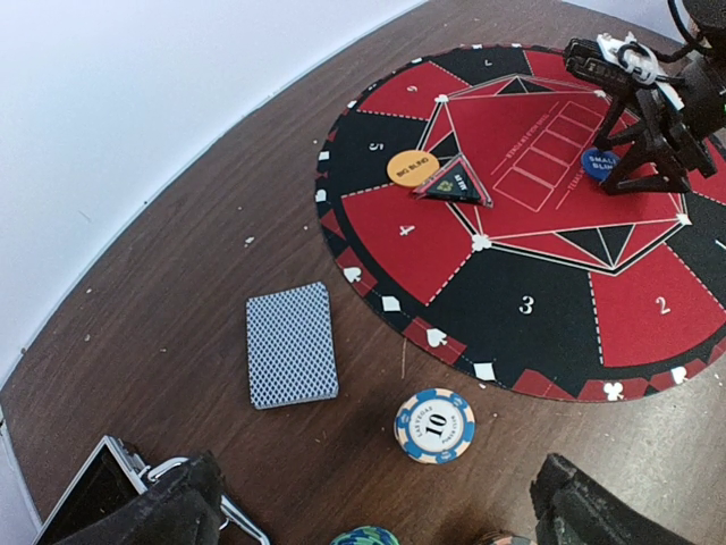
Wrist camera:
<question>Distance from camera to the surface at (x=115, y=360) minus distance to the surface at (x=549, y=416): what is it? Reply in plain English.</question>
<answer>Around 7.8 centimetres, I think.</answer>
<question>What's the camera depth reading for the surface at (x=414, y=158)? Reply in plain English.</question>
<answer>35.0 centimetres.</answer>
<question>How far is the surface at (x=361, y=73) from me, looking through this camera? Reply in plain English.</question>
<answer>I'd estimate 46.4 centimetres.</answer>
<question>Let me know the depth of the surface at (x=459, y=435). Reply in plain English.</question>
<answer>Roughly 18.2 centimetres from the viewpoint.</answer>
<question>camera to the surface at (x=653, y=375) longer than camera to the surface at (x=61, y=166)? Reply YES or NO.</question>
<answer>NO.</answer>
